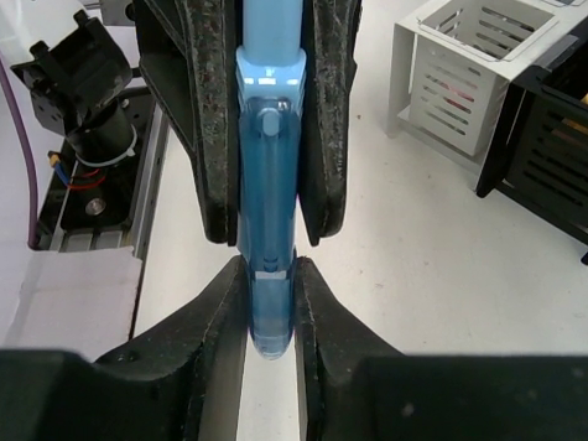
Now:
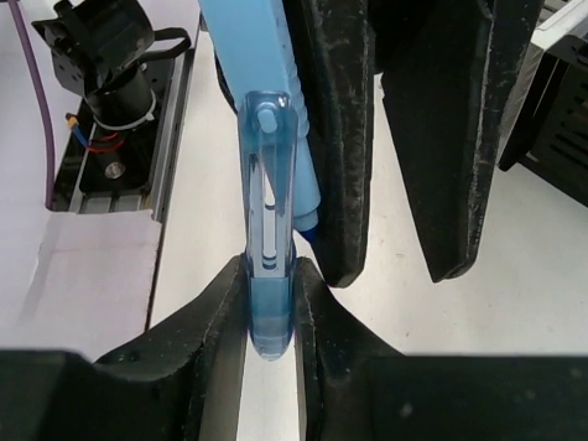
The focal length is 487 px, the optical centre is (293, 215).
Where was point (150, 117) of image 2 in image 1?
[131, 152]
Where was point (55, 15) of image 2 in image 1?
[31, 58]
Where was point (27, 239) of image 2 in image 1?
[9, 279]
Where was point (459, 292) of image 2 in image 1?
[439, 322]
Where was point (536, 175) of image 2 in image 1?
[513, 201]
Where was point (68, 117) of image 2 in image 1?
[50, 154]
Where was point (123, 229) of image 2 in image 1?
[103, 267]
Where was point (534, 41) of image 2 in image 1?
[499, 72]
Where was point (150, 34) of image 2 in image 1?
[128, 71]
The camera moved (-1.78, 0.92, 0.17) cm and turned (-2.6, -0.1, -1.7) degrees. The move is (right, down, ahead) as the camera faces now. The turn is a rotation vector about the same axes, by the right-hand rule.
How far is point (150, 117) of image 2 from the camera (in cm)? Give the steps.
In image 1: (131, 152)
Lens distortion: small
With the camera's turn undone = (131, 152) rotated by (2.6, 0.1, 1.7) degrees = (133, 125)
Shift in x = 133 - 150 = -17 px
Pixels from centre = 133 - 293 = -160 px
Depth = (focal length * move right - pixels from centre * move ahead) / shift = (487 * (-1.78) - (-160) * 0.17) / (-17) = (-866.86 - (-27.2)) / (-17) = -839.66 / (-17) = 49.4 cm
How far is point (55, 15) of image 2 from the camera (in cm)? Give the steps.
In image 1: (31, 58)
Lens distortion: small
With the camera's turn undone = (31, 58) rotated by (2.6, 0.1, 1.7) degrees = (33, 26)
Shift in x = 33 - 55 = -22 px
Pixels from centre = 33 - 293 = -260 px
Depth = (focal length * move right - pixels from centre * move ahead) / shift = (487 * (-1.78) - (-260) * 0.17) / (-22) = (-866.86 - (-44.2)) / (-22) = -822.66 / (-22) = 37.4 cm
